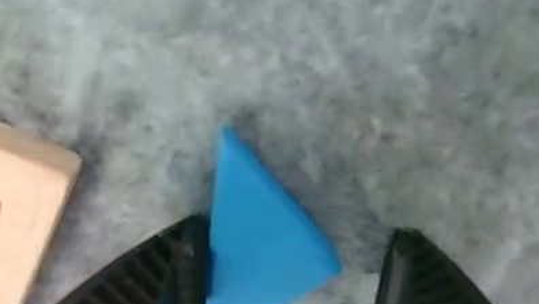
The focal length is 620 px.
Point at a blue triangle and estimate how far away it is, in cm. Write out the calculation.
Location: (260, 248)
Edges: (209, 241), (337, 254)
Apparent span = √((337 − 209)² + (254 − 241)²) = 129 px
Real span ≈ 2.3 cm
Distance = focal length × real span / apparent span = 620 × 2.3 / 129 = 11.1 cm
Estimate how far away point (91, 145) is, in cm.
11.1
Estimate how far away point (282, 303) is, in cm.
11.3
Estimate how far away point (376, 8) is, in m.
0.099
